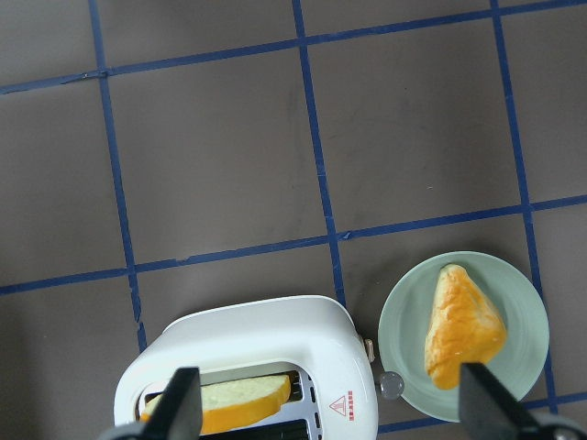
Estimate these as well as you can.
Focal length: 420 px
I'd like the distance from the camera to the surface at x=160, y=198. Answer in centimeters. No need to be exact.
51
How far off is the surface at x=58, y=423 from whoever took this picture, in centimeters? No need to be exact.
51
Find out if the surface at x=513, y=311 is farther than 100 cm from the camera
No
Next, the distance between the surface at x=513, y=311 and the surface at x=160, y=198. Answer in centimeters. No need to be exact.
45
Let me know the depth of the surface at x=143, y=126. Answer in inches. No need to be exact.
20
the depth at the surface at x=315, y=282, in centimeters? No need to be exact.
51
